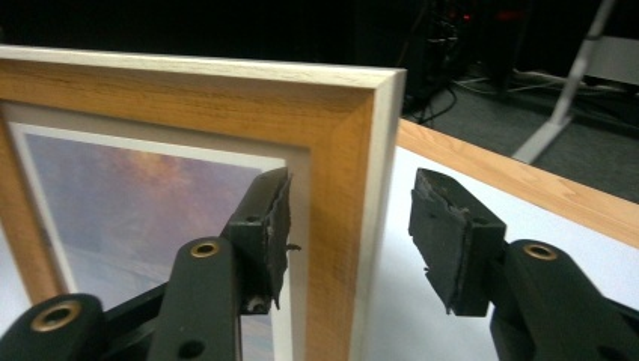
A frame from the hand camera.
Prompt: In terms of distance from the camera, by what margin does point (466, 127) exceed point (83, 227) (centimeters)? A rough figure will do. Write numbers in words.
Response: One hundred thirty-six centimetres

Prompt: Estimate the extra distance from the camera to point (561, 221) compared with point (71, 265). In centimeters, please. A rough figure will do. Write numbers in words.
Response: Nine centimetres

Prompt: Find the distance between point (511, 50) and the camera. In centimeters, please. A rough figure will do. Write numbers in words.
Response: One hundred thirty-six centimetres

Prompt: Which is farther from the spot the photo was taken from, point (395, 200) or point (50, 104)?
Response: Point (395, 200)

